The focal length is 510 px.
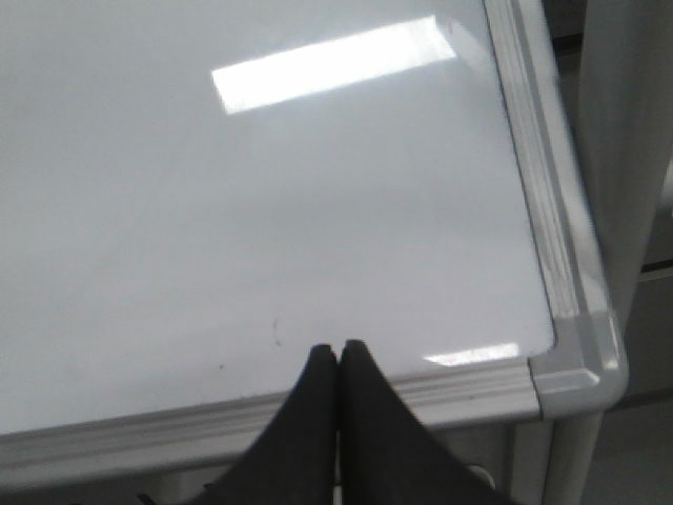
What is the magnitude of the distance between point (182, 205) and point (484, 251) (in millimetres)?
116

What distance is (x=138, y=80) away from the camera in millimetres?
210

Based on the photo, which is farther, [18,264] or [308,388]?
[18,264]

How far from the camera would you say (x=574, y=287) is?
0.180 meters

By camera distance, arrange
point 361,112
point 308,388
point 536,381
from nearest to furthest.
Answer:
1. point 308,388
2. point 536,381
3. point 361,112

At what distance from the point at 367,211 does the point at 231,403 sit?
8.6cm

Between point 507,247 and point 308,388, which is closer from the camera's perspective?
point 308,388

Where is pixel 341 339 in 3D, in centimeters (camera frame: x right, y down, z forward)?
(0.0, 3.6, 18.8)

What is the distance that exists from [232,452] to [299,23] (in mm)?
165

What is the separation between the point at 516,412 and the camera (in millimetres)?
174

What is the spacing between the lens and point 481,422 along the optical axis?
0.176 m

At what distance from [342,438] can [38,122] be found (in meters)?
0.191

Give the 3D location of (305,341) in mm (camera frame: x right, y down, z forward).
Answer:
(-13, 37, 189)

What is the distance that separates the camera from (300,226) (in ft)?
0.645

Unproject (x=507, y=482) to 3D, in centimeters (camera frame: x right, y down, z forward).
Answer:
(10.1, 14.6, 31.5)

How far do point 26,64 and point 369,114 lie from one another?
0.471 feet

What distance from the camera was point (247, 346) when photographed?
0.625 ft

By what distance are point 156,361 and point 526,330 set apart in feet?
0.442

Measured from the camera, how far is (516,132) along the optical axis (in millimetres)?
191

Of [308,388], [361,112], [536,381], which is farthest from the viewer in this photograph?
[361,112]

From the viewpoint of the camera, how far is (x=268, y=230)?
0.197 meters

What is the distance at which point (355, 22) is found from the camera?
0.681 feet

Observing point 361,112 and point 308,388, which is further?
point 361,112
